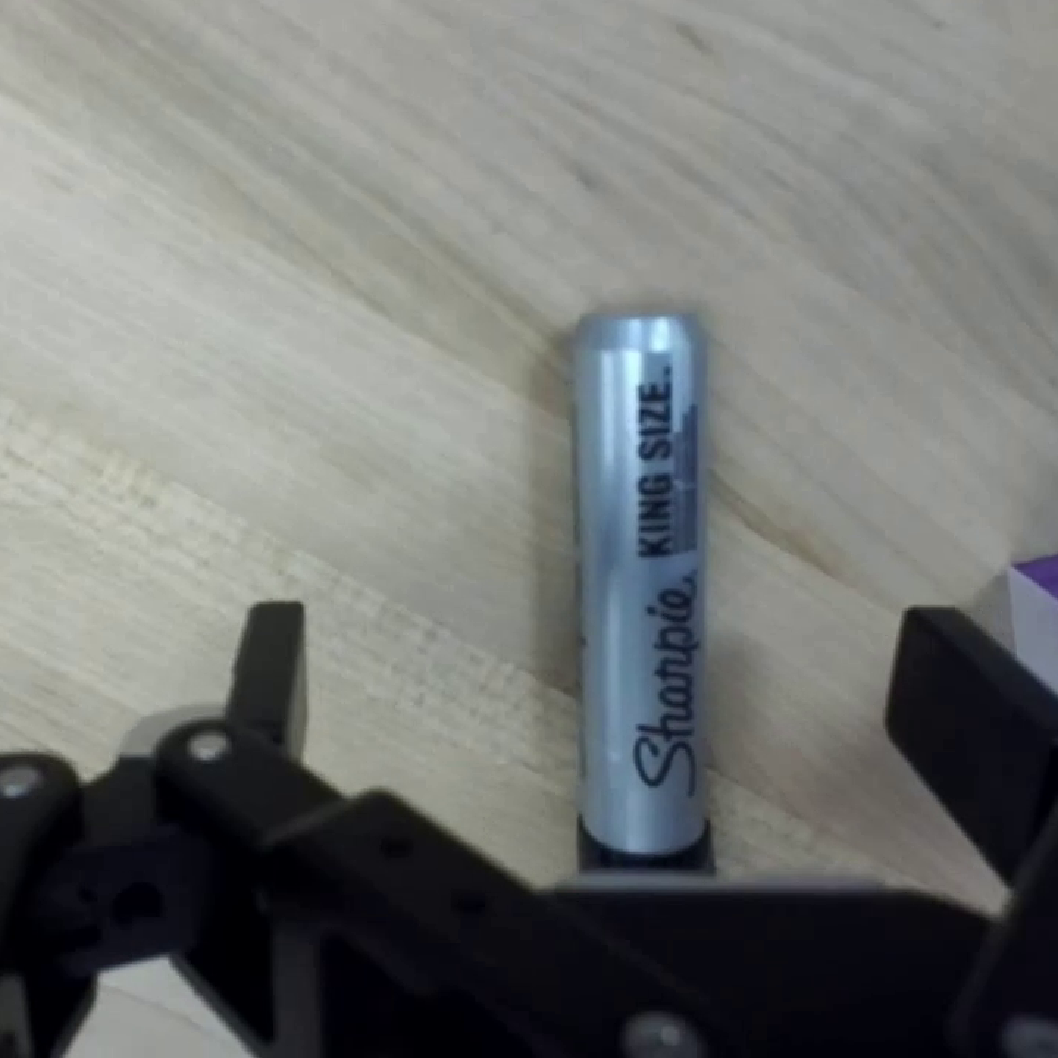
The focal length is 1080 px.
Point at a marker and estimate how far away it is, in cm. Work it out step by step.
Pixel: (635, 350)
Endpoints: (581, 593), (703, 591)
Size in the image = √((703 − 581)² + (593 − 591)²) = 122 px
Real size ≈ 1.9 cm
Depth = focal length × real size ÷ size in the image = 1080 × 1.9 ÷ 122 = 16.8 cm
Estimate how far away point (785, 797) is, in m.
0.204
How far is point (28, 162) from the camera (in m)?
0.167
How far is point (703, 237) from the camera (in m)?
0.173
